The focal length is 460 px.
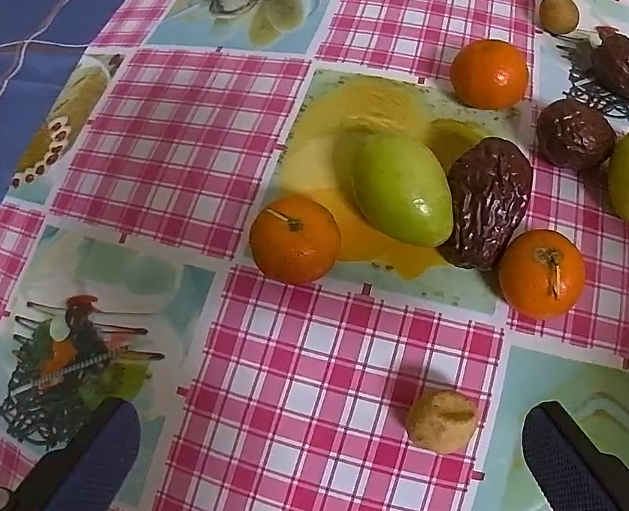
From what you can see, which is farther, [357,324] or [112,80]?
[112,80]

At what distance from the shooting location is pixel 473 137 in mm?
213

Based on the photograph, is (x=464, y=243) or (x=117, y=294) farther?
(x=117, y=294)

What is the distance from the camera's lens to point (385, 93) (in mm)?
228

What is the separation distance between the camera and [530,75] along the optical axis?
22.3 centimetres

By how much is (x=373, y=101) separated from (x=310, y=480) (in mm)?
181

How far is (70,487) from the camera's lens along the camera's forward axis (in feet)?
0.23

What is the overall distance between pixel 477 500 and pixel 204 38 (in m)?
0.29

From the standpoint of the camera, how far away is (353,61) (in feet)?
0.78

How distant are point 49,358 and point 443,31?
0.28 metres

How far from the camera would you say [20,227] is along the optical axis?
0.760 feet

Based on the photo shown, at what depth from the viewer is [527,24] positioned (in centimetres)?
23.7

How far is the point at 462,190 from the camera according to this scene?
0.18 m

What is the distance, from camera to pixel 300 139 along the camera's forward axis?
224 millimetres

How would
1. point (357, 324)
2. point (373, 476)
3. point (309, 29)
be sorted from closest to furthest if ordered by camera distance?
point (373, 476) < point (357, 324) < point (309, 29)

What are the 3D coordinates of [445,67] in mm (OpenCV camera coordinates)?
(71, -103, 231)

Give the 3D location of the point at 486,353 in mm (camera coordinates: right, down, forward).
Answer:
(70, 40, 176)

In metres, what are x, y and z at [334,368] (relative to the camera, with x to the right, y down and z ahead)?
(0.008, 0.046, 0.183)

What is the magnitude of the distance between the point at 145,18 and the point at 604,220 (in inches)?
12.31

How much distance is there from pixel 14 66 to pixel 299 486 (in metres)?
0.36

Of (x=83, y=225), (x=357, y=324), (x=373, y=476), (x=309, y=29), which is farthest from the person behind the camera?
(x=309, y=29)

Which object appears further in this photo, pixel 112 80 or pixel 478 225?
pixel 112 80

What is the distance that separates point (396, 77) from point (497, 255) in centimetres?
11.5
